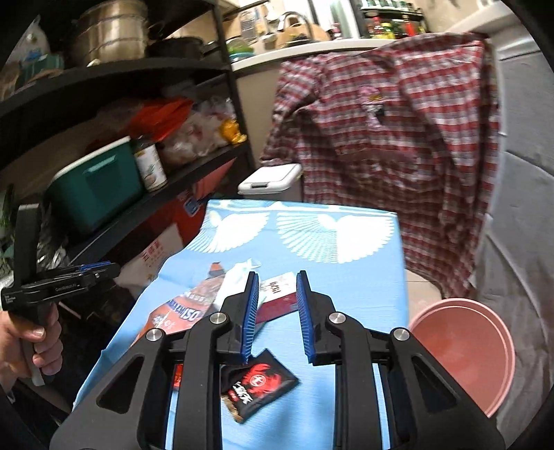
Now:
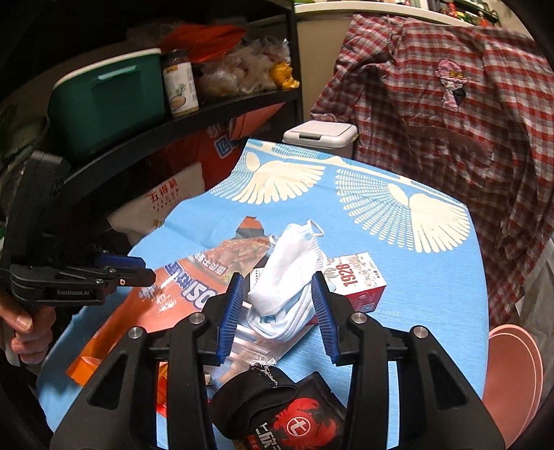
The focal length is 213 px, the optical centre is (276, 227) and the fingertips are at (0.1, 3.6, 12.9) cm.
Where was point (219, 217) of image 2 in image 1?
[195, 265]
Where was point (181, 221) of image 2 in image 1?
[169, 272]
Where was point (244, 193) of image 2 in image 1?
[212, 245]
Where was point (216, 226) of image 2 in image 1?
[195, 273]
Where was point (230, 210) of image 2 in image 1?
[203, 259]
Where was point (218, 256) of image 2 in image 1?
[199, 291]
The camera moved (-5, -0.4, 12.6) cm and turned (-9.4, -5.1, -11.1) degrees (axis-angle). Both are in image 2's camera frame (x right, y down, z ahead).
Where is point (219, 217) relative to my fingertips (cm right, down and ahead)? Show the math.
Match in image 1: (195, 265)
Lens distortion: small
With the camera's turn undone = (195, 265) rotated by (9.4, 5.1, 11.1) degrees = (214, 215)
Parallax in x = 214 − 219 = -5 px, too small to triangulate
Depth by eye ≈ 31.0 cm
Right of the camera ≈ -8.6 cm
Down from the camera ≈ -1.5 cm
Offset = (right, down, depth) − fingertips = (-8.6, -1.5, 31.0) − (0.1, 3.6, 12.9) = (-8.7, -5.1, 18.1) cm
Between the fingers? no
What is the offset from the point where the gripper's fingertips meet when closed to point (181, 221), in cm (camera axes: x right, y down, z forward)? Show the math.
Match in image 1: (169, 272)
Lens distortion: too large to triangulate
Depth by eye ≈ 30.3 cm
Right of the camera ≈ -14.5 cm
Down from the camera ≈ -1.0 cm
Offset = (right, down, depth) − fingertips = (-14.5, -1.0, 30.3) − (0.1, 3.6, 12.9) = (-14.6, -4.6, 17.4) cm
Between the fingers? no
